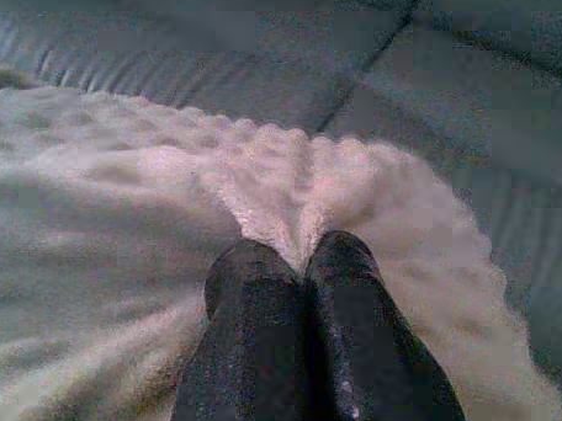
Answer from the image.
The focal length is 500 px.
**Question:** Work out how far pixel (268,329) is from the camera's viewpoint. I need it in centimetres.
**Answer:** 6.4 centimetres.

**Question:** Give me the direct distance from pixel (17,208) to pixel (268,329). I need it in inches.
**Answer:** 2.6 inches.

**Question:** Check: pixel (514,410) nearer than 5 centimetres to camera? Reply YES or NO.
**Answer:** NO.

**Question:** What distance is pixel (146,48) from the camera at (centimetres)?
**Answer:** 61.8 centimetres.

